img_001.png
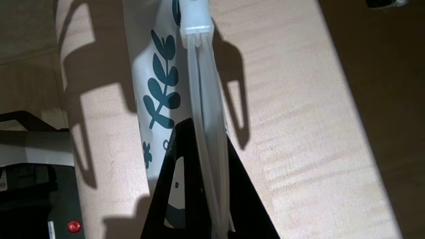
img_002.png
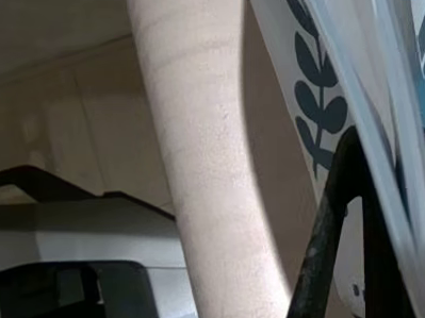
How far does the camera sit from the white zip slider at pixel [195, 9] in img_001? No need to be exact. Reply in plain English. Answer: The distance between the lens and the white zip slider at pixel [195, 9] in img_001 is 0.07 metres.
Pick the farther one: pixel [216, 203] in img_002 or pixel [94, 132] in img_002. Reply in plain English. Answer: Given pixel [216, 203] in img_002 and pixel [94, 132] in img_002, the farther one from the lens is pixel [94, 132] in img_002.
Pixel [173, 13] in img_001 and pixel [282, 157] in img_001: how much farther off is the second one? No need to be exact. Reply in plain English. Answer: Seen from the camera, pixel [282, 157] in img_001 lies further off than pixel [173, 13] in img_001 by about 0.11 metres.
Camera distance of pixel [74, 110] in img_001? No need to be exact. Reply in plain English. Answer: The range from the camera to pixel [74, 110] in img_001 is 0.23 metres.
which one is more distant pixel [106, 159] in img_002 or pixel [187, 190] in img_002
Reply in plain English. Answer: Of pixel [106, 159] in img_002 and pixel [187, 190] in img_002, the one farther from the camera is pixel [106, 159] in img_002.
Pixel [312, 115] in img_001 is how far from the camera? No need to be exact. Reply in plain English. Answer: Judging by eye, pixel [312, 115] in img_001 is 0.25 metres from the camera.
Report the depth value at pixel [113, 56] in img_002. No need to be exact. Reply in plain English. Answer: The distance from the camera to pixel [113, 56] in img_002 comes out to 1.21 metres.
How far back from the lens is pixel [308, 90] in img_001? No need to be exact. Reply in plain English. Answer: The picture puts pixel [308, 90] in img_001 at a depth of 0.25 metres.
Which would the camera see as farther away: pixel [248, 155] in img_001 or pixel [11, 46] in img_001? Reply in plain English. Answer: Of pixel [248, 155] in img_001 and pixel [11, 46] in img_001, the one with the larger depth is pixel [11, 46] in img_001.
